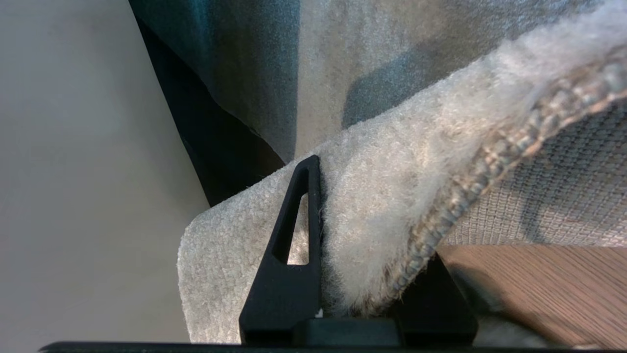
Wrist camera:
How far back from the lens is the point at 239,160, in meters? Roughly is fine.
0.48 meters
What distance separates the point at 78,190 from the point at 75,134, in meters? Roughly is fine.
0.05 meters
Please tell me the depth of the point at 78,190 as seen from the camera. (in meters) Roughly is fine.
0.24 meters
What's the camera depth reading for the point at 75,134, in meters? Roughly is fine.
0.22 meters
Please compute the straight-line distance between the point at 482,268 and the point at 523,296. (in meters) Roughly is fine.
0.03 meters
